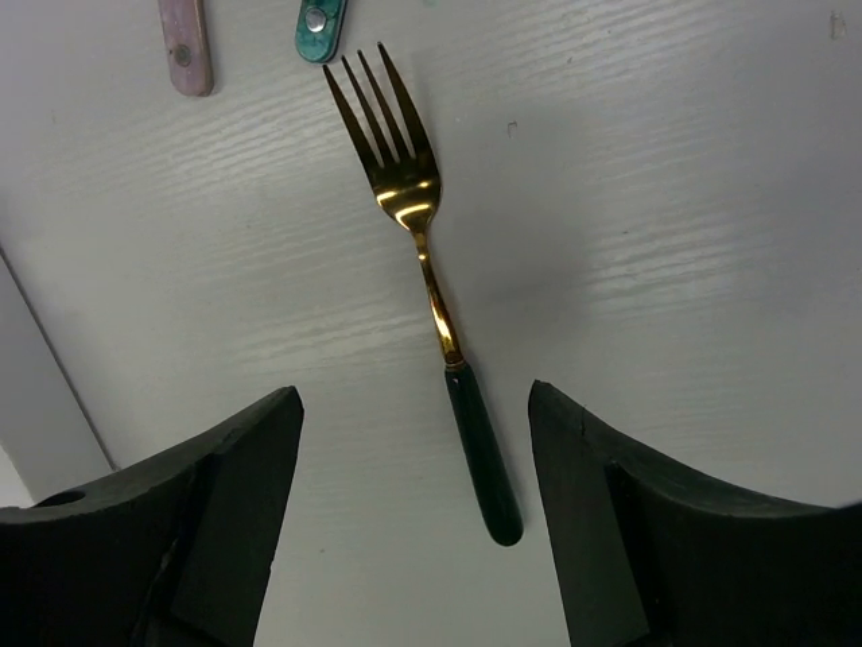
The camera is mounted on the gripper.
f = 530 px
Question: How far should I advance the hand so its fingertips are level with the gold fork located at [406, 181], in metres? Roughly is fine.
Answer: 0.07 metres

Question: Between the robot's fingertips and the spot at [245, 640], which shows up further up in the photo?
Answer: the robot's fingertips

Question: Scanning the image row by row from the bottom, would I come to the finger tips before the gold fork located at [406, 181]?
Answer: yes

